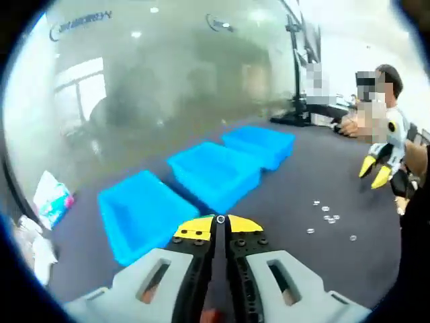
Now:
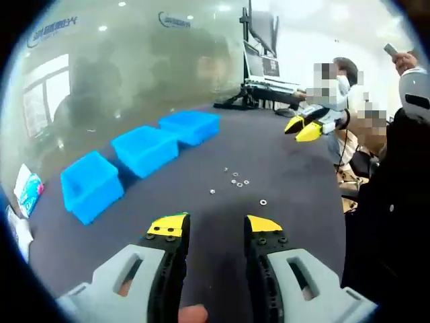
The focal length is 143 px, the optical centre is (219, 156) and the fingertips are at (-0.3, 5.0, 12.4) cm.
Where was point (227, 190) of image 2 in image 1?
[321, 227]
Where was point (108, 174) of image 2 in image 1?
[172, 205]
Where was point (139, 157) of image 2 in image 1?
[220, 189]
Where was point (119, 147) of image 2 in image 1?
[179, 168]
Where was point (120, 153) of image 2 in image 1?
[182, 176]
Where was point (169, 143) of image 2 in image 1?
[255, 172]
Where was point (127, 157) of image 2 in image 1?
[194, 184]
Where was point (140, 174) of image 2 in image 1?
[216, 208]
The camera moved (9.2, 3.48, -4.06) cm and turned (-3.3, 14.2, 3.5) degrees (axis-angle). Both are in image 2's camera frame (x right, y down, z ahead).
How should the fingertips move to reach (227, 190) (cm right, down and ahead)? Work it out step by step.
In image 1: (321, 227)
Lens distortion: too large to triangulate
Estimated depth ≈ 22.7 cm
Right of the camera = (x - centre x) · depth / focal length = (227 - 219) · 22.7 / 143 = 1.3 cm
Down from the camera = (y - centre y) · depth / focal length = (190 - 156) · 22.7 / 143 = 5.4 cm
Offset = (right, down, depth) - fingertips = (1.3, 5.4, 22.7) - (-0.3, 5.0, 12.4) = (1.6, 0.4, 10.3) cm
Would the fingertips close on that exact spot? no
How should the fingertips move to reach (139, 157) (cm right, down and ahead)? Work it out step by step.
In image 1: (220, 189)
Lens distortion: too large to triangulate
Estimated depth ≈ 22.7 cm
Right of the camera ≈ -14.3 cm
Down from the camera ≈ 0.1 cm
Offset = (right, down, depth) - fingertips = (-14.3, 0.1, 22.7) - (-0.3, 5.0, 12.4) = (-14.0, -4.9, 10.3) cm
Would the fingertips close on that exact spot? no
